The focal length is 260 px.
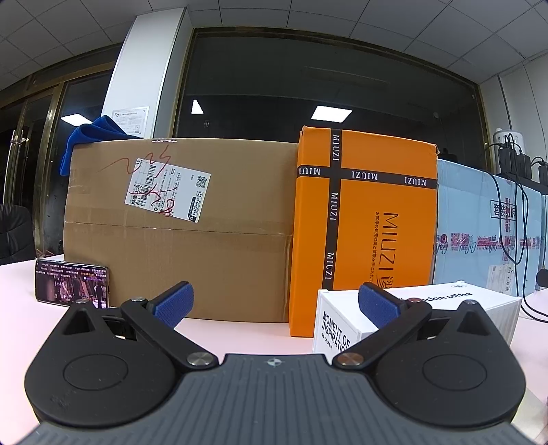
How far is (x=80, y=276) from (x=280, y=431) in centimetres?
44.1

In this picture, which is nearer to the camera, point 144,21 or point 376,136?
point 376,136

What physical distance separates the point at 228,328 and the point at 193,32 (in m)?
2.58

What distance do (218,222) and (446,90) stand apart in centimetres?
339.9

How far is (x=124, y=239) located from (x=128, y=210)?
47mm

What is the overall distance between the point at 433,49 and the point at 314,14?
1.26 metres

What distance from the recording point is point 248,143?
37.2 centimetres

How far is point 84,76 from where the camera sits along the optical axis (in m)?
1.85

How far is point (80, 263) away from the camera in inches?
13.74

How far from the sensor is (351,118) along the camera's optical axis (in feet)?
11.47

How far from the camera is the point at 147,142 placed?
14.26 inches

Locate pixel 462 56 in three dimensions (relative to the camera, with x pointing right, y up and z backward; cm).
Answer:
(194.8, 174.2, -168.6)

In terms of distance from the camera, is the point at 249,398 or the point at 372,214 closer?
the point at 249,398

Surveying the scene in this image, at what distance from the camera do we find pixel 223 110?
3305 mm

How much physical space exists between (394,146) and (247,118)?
3391mm

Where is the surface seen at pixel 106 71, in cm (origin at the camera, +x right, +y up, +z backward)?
(-174.0, 157.3, -187.7)

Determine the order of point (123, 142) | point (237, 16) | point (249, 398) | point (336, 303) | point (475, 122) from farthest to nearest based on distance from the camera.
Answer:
point (475, 122), point (237, 16), point (123, 142), point (336, 303), point (249, 398)

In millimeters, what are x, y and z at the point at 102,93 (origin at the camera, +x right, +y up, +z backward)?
(-1856, 1398, -2031)

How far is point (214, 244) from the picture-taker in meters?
0.37

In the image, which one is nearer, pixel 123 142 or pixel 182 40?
pixel 123 142

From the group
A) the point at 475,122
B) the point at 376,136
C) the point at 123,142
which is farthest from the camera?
the point at 475,122

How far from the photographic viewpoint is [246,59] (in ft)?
7.76

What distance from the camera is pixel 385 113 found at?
341.4 cm
